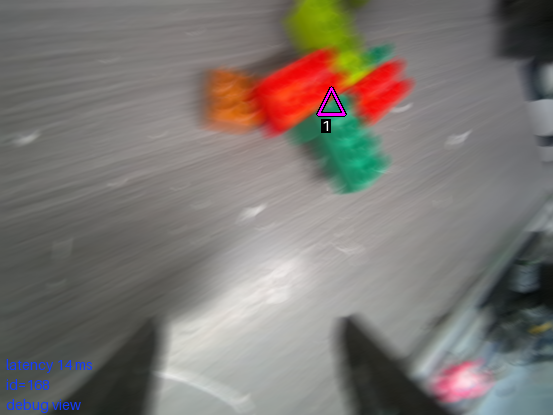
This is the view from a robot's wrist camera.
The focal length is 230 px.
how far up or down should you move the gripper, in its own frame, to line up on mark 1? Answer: 2.8 inches up
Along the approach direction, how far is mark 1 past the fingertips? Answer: 4.3 inches
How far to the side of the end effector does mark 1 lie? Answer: 2.3 inches right
